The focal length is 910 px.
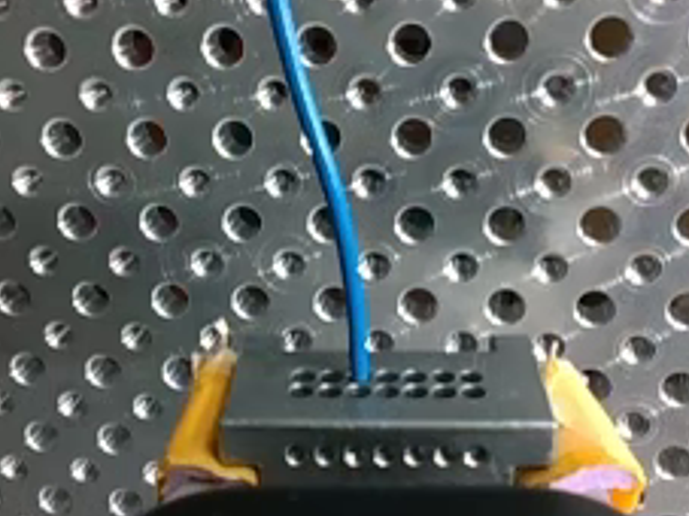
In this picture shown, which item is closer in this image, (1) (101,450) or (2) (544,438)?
(2) (544,438)

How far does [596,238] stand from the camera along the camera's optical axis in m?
0.20

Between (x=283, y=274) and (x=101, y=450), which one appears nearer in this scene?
(x=283, y=274)

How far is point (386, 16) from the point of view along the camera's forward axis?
0.19 meters

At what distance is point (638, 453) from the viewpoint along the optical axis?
217 millimetres

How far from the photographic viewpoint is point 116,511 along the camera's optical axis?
0.25 meters

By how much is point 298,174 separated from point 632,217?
0.242ft

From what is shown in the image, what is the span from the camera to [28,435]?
9.65 inches

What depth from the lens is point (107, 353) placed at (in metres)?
0.23

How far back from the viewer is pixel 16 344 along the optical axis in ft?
0.77

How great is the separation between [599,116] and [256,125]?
0.07 metres

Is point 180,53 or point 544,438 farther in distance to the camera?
point 180,53

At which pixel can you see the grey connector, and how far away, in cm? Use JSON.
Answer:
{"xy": [390, 402], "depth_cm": 11.8}

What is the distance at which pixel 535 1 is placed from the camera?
18.2 cm

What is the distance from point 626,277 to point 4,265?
0.483 feet

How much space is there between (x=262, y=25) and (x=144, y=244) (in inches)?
2.35

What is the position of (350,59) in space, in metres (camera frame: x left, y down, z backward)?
(-0.001, -0.042, -0.193)

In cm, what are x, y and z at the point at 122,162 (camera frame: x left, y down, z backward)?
(5.0, -2.2, -21.0)

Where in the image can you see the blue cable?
(314, 144)
